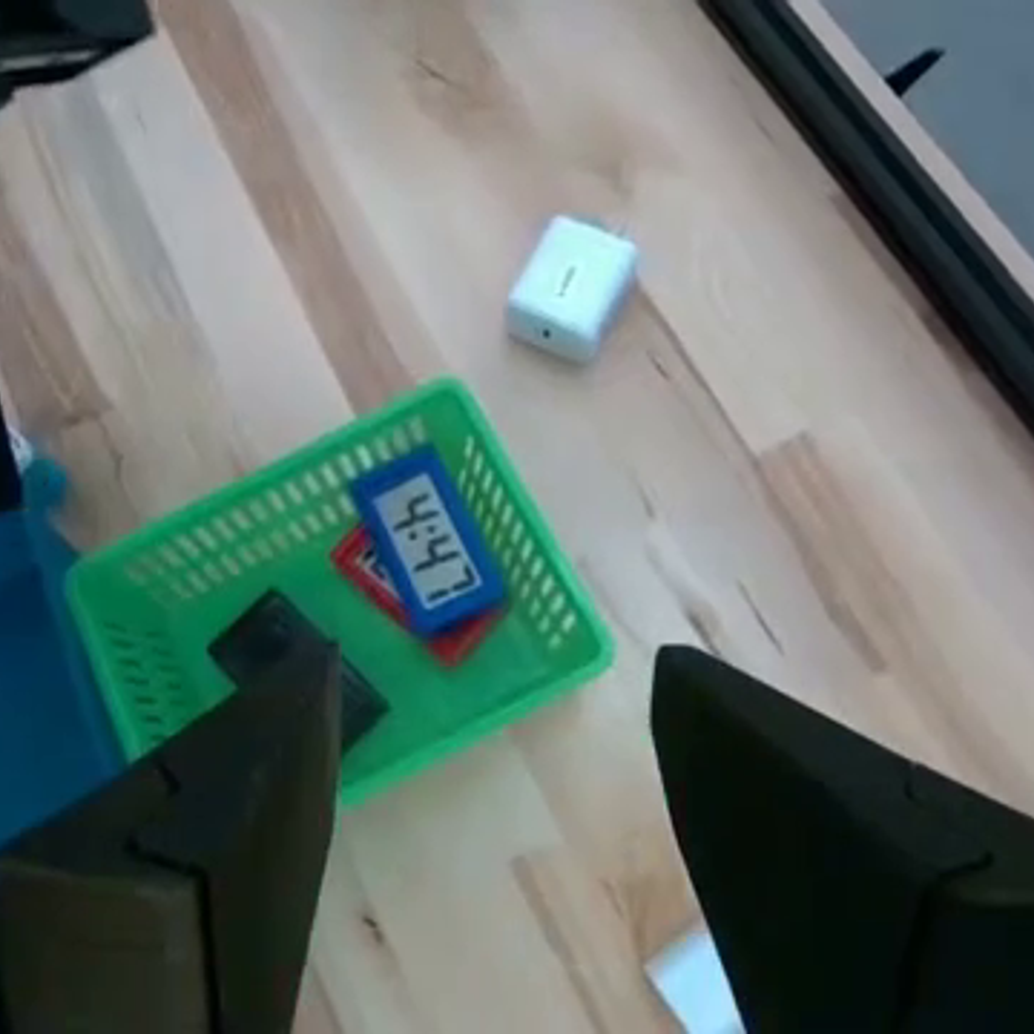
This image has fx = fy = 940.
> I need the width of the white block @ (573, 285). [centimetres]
4 cm.
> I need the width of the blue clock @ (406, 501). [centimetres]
3 cm.
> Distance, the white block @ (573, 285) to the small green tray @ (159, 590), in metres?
0.20 m.
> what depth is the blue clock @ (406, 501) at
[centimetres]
34 cm.
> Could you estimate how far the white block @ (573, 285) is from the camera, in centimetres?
36 cm.
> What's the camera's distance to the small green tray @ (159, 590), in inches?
14 in.
